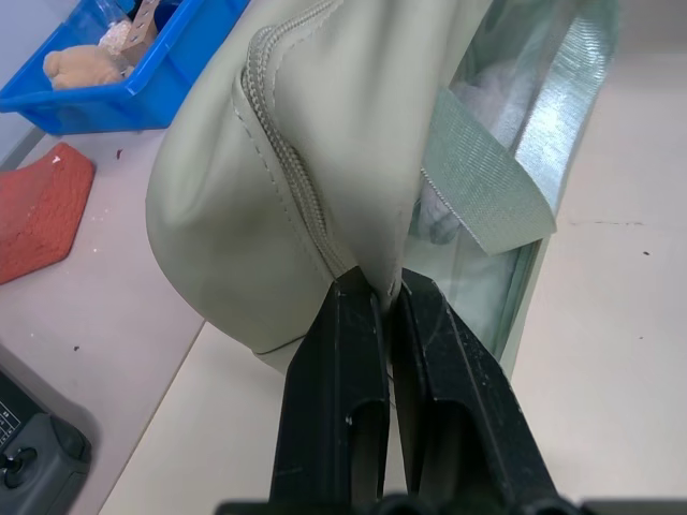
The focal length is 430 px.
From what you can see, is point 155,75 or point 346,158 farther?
point 155,75

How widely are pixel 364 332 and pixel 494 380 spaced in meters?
0.021

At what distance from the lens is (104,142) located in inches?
17.98

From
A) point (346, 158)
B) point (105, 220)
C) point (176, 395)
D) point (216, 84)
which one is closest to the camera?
point (346, 158)

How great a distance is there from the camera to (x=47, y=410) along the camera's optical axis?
270 mm

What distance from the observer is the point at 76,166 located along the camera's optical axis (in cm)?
40.7

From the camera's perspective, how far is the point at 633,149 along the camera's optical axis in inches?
8.71

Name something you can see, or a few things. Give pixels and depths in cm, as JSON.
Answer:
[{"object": "fabric", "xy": [377, 241], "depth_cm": 7.7}]

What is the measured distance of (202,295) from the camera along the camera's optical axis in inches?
4.70

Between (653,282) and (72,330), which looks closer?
(653,282)

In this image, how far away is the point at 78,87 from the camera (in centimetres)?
40.0

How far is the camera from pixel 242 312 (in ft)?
0.414

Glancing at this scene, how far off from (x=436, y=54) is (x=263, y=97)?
36mm

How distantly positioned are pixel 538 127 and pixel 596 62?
0.139ft

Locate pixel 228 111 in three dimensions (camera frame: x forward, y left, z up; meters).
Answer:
(0.094, 0.026, 0.033)

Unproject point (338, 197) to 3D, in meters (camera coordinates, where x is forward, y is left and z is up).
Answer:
(0.079, 0.001, 0.012)

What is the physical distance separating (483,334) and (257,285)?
0.122m

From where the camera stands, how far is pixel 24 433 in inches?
9.26
